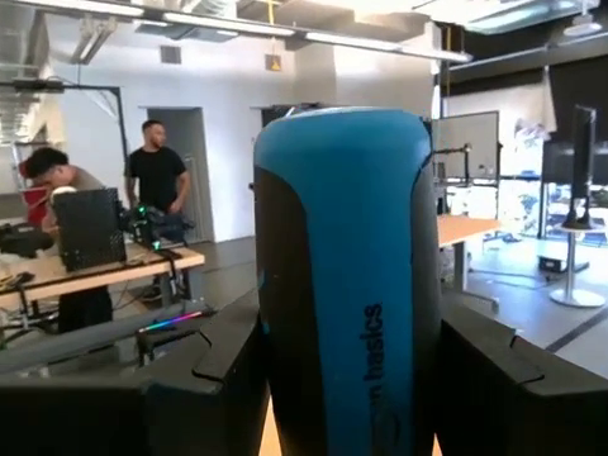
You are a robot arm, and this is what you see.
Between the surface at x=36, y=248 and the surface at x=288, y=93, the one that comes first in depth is the surface at x=36, y=248.
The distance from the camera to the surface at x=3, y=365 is six feet.
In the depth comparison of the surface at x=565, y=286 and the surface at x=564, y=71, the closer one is the surface at x=565, y=286.
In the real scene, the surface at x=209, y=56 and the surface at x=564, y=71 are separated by fourteen feet, point to point.
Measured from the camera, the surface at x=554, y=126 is sixteen feet away.
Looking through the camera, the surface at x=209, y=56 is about seventeen feet away.
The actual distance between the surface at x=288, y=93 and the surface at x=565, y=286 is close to thirteen feet.
